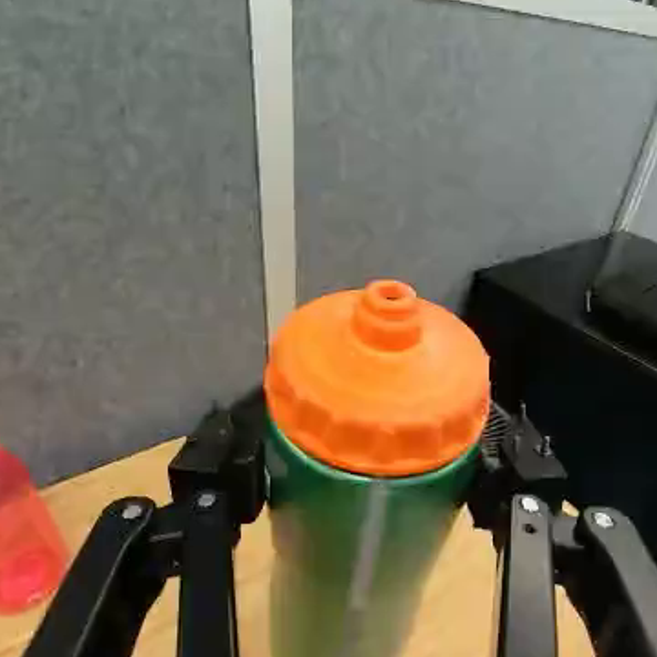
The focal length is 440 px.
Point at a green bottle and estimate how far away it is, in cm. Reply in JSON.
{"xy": [376, 375], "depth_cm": 11.8}
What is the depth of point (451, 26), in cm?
50.5
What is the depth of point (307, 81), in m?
0.44
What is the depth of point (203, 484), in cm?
12.1
